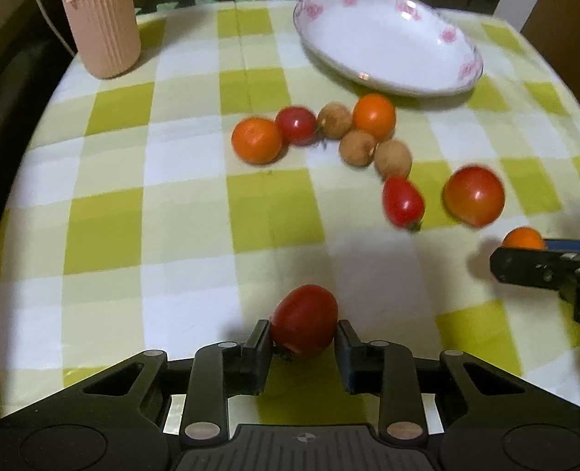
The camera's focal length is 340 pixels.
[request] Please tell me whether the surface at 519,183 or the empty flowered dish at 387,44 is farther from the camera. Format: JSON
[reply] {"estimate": "empty flowered dish at 387,44"}
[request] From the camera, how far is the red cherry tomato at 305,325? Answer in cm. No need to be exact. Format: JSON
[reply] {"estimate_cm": 14}
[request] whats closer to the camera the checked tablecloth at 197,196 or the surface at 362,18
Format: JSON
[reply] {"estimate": "checked tablecloth at 197,196"}
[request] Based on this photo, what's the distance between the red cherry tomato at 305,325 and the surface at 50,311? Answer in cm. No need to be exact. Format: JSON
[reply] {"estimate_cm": 15}
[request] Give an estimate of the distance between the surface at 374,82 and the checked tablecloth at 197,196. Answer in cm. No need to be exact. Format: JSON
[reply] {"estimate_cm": 15}
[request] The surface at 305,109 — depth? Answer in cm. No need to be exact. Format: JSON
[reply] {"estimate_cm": 22}
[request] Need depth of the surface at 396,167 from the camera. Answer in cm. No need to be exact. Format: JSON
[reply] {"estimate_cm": 21}
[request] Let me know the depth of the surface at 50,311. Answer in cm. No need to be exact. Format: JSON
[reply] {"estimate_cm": 17}
